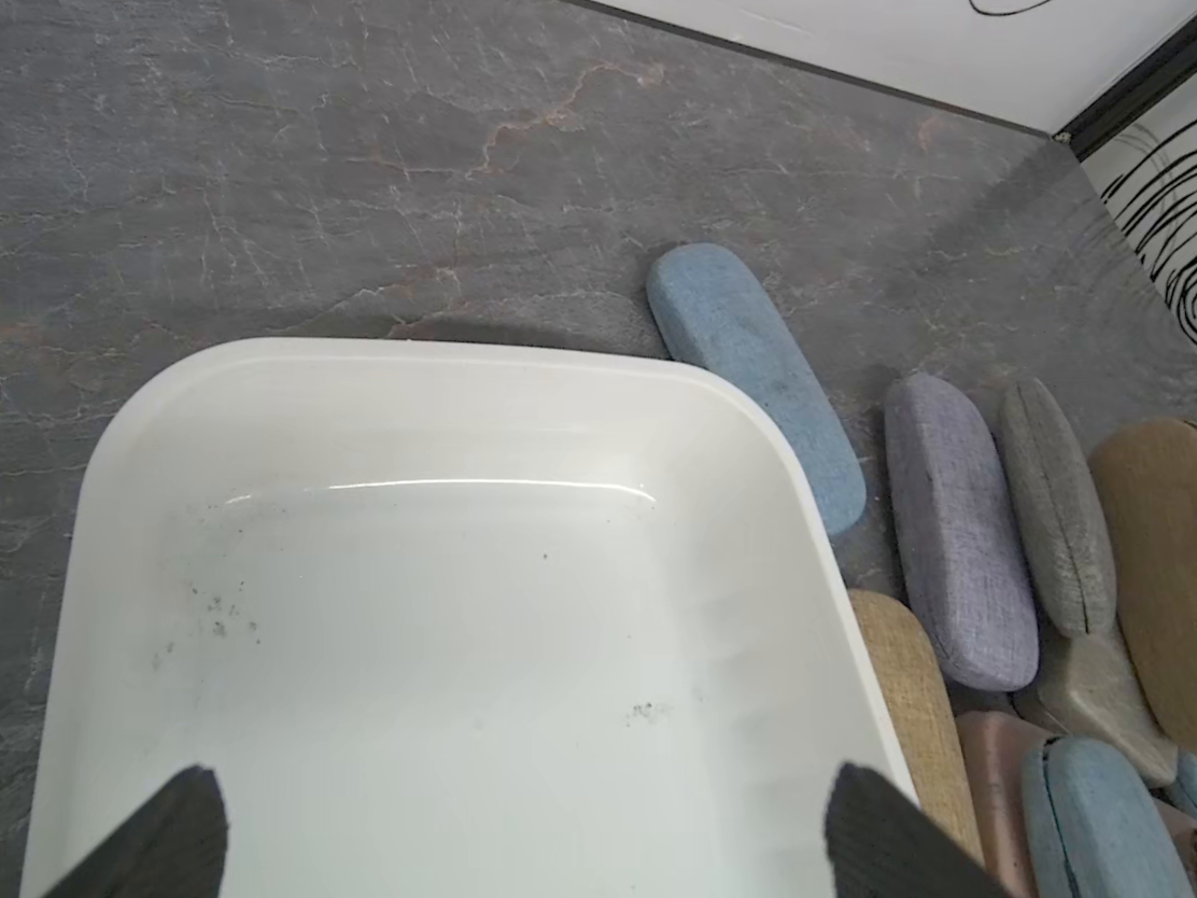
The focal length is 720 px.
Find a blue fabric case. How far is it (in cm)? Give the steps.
Pixel: (713, 310)
Opposite edges: (671, 250), (849, 528)
Span in pixels = sqrt((849 - 671)^2 + (528 - 250)^2) = 330 px
Actual span: about 15.7 cm
Distance = focal length * actual span / span in pixels = 720 * 15.7 / 330 = 34.3 cm
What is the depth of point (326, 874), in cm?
22.7
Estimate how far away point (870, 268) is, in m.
0.497
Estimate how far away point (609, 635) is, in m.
0.297
